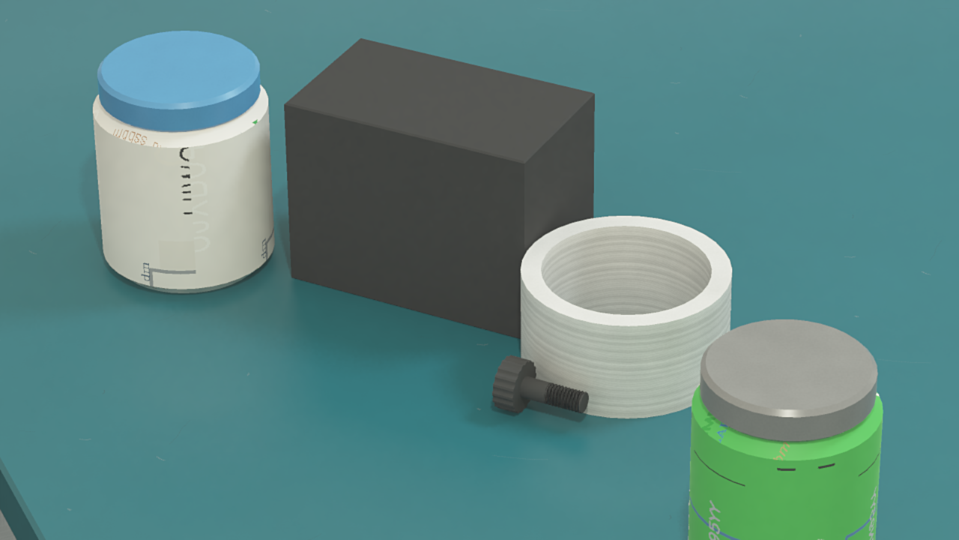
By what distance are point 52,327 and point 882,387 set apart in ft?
1.247

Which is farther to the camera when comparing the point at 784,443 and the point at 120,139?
the point at 120,139

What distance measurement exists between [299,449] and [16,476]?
12.3 centimetres

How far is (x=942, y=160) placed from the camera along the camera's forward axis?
1.743m

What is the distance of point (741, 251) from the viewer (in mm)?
1670

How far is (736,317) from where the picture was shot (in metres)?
1.620

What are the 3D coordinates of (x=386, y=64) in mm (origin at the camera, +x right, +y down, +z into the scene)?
(-43, -95, 1635)

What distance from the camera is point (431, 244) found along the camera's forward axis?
5.260 feet

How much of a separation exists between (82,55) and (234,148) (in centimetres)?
26.3

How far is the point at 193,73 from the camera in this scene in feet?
5.294

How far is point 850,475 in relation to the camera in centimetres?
137.2

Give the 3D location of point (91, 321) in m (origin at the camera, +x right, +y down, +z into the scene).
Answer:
(-0.179, 0.024, 1.623)

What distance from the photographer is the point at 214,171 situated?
5.270 feet

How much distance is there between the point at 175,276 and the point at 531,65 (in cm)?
28.3

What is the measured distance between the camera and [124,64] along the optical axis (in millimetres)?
1621

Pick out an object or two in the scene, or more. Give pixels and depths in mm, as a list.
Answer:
- jar (183, 161): 1599 mm

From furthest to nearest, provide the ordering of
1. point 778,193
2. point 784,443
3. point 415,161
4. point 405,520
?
point 778,193 → point 415,161 → point 405,520 → point 784,443

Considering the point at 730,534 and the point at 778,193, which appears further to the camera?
the point at 778,193
